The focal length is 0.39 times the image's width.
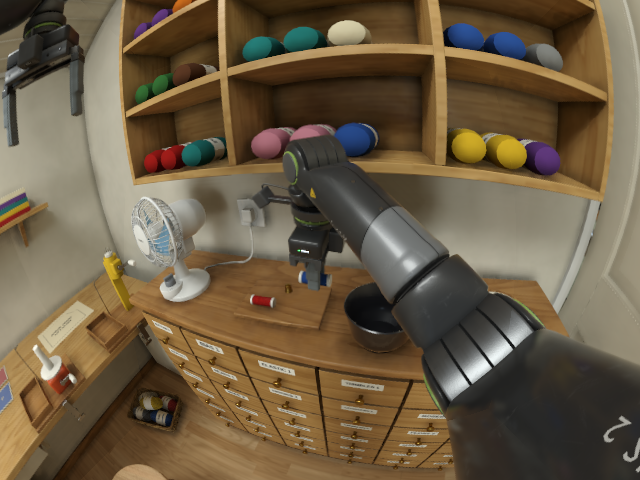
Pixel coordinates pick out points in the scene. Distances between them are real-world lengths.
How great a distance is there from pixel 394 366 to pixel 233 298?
408mm

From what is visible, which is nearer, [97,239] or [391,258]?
[391,258]

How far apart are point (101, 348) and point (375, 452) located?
1.004 metres

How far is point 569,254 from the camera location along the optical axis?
480 millimetres

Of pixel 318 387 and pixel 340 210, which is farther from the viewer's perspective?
pixel 318 387

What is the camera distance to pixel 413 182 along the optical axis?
557 mm

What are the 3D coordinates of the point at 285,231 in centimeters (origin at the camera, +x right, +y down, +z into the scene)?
(-10.0, -2.5, 71.9)

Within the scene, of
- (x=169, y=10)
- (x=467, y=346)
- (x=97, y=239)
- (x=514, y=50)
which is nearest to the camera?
(x=467, y=346)

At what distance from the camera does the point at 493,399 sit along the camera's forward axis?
0.204 ft

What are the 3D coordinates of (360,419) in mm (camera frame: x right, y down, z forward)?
(102, 450, 509)

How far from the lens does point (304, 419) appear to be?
1.938 feet

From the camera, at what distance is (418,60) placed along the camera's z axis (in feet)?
1.028

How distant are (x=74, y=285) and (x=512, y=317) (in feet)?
5.131

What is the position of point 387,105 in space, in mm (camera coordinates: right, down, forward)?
(151, -300, 488)

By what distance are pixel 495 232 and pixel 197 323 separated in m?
0.770

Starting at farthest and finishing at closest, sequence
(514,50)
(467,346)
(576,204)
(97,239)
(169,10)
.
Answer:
(97,239)
(576,204)
(169,10)
(514,50)
(467,346)

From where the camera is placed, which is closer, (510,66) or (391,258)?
(391,258)

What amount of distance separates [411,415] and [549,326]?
38.7 centimetres

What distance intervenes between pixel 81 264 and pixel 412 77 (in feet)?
5.191

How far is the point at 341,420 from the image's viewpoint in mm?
536

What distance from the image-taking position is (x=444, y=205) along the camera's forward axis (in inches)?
21.94

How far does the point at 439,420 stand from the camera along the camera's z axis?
44.0 centimetres

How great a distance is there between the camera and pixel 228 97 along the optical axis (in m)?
0.388
